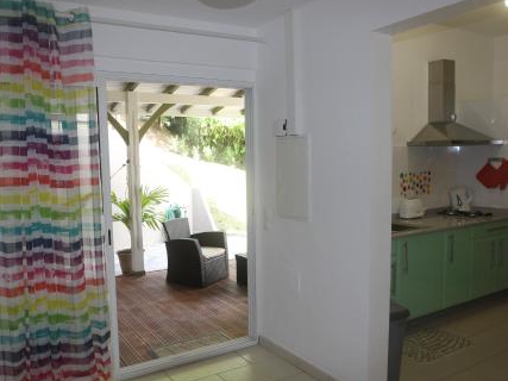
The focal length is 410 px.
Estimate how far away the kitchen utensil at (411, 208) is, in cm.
392.6
